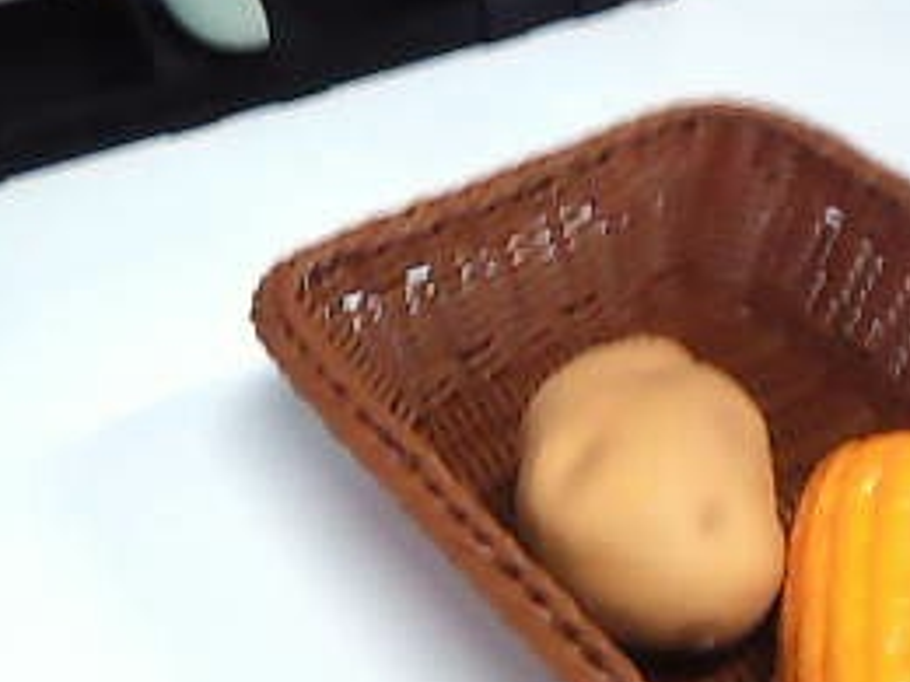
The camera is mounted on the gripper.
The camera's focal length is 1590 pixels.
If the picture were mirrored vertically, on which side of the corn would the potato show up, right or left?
left
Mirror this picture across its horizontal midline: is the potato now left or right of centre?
right
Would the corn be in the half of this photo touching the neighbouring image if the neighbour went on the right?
yes
